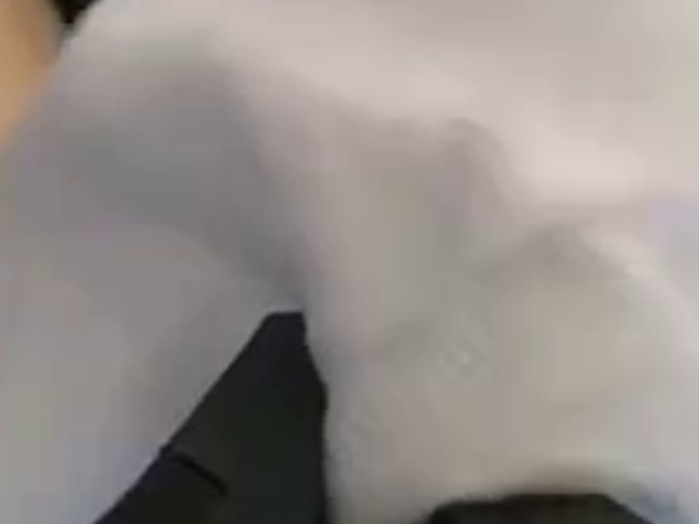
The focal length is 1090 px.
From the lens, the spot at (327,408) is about eighty-five millimetres away.
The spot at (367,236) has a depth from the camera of one hundred five millimetres.
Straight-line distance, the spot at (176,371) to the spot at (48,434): eighteen millimetres.
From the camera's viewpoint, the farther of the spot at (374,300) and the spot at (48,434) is the spot at (48,434).
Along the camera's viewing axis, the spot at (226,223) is one hundred eighteen millimetres out.
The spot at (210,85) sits one hundred seventeen millimetres from the camera.
